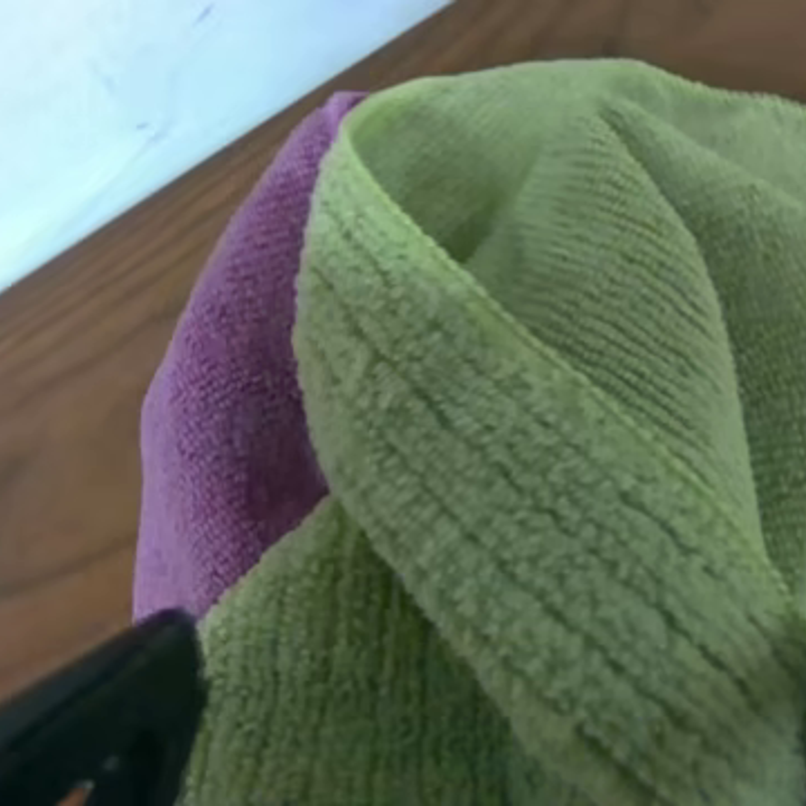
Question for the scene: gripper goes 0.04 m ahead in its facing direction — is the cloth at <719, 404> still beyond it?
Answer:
Nope.
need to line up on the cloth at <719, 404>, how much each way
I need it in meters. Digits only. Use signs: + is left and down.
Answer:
-0.029, -0.030
